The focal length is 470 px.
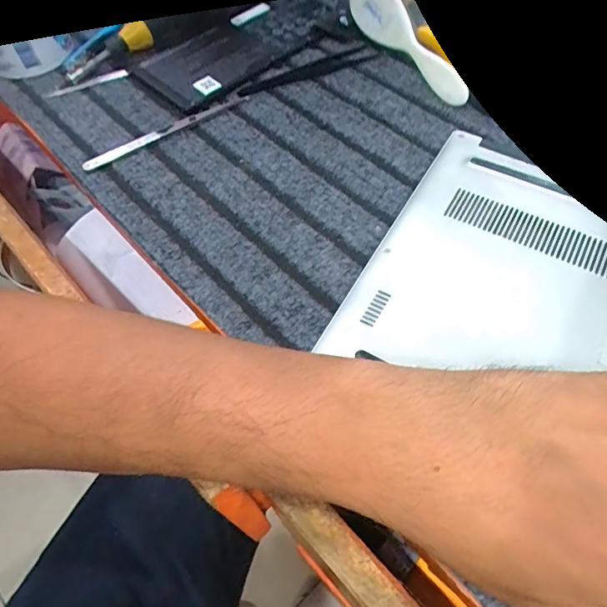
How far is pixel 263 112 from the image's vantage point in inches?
14.06

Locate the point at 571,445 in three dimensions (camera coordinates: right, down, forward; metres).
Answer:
(0.089, 0.047, 0.155)

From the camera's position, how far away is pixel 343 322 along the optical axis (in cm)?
24.4

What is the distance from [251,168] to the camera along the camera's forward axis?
330mm

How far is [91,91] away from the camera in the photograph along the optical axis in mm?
384

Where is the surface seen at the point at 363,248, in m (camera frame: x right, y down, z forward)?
(0.038, -0.034, 0.289)

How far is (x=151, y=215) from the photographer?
306 mm

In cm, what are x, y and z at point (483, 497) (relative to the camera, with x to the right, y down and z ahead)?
(5.9, 6.3, 15.2)

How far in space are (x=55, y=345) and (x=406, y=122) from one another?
0.284 meters

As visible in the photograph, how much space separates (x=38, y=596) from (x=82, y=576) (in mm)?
40

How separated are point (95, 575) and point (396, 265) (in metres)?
0.354

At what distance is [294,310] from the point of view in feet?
0.873

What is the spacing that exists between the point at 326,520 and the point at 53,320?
14.8 cm

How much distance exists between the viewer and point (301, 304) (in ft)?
0.880

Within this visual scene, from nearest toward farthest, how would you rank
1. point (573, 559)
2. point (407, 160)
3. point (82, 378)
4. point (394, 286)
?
point (573, 559) → point (82, 378) → point (394, 286) → point (407, 160)

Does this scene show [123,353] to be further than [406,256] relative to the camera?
No

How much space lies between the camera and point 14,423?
184 mm

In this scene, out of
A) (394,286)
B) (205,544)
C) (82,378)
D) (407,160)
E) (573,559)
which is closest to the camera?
(573,559)

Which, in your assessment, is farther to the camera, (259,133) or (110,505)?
(110,505)

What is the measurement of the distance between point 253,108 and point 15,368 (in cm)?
26.1

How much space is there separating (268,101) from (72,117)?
0.154 meters

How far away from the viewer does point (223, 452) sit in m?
0.170
